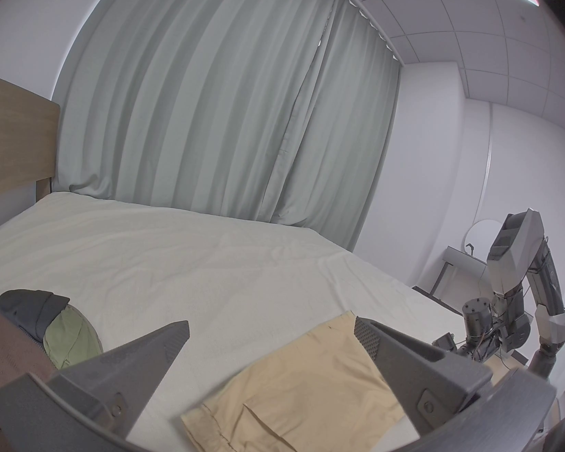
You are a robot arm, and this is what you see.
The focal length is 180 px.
Q1. camera-to-point at x=373, y=234 minus camera-to-point at x=126, y=289, in m? Number only.
A1. 1.72

Q2. What depth does the camera see the point at x=391, y=176 at, in m? Number only.
A2. 1.88

Q3. How much distance separates the camera from the point at x=267, y=107, in m? Number only.
A3. 1.09

